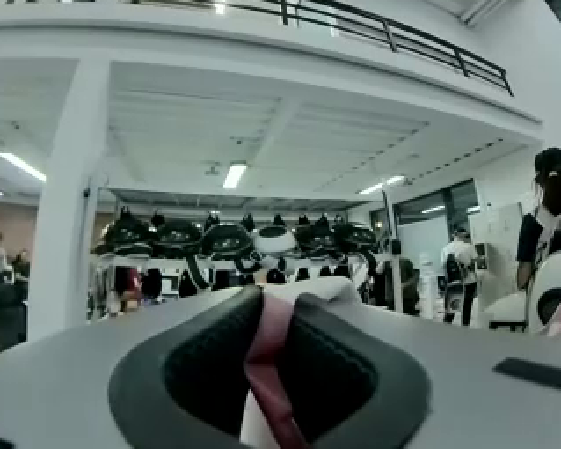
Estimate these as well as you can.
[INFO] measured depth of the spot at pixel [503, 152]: 144.1 in.
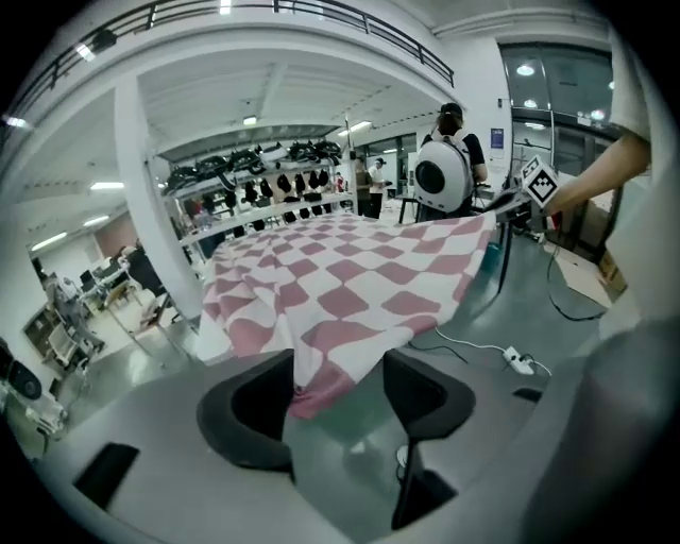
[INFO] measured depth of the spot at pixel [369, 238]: 20.3 in.
